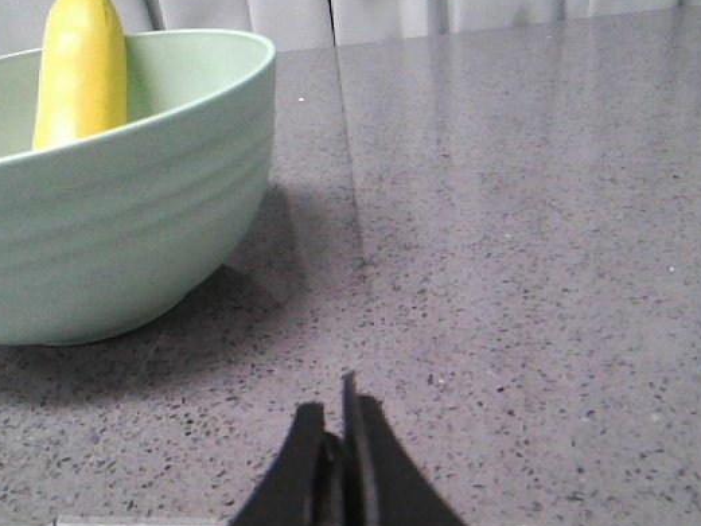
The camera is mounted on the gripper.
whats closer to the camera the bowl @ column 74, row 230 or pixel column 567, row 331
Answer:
the bowl @ column 74, row 230
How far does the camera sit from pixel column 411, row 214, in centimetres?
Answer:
35.2 centimetres
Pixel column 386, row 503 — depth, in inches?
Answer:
3.2 inches
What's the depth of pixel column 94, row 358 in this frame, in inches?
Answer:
10.6 inches
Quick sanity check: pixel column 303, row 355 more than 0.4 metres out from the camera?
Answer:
no
